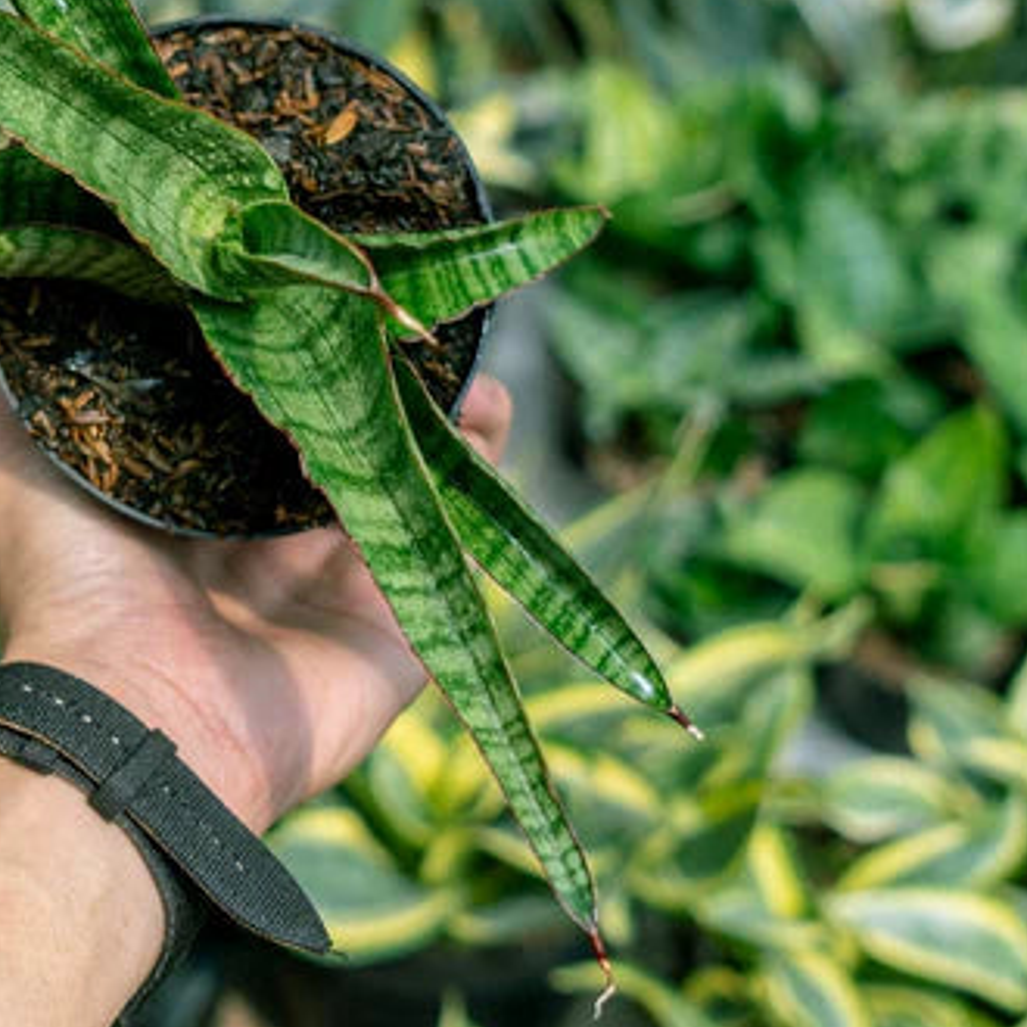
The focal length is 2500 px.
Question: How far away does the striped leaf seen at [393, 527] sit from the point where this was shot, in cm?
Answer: 50.0

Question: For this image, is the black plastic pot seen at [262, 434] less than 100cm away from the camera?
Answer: yes

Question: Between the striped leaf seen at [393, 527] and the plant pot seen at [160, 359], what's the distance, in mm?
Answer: 90

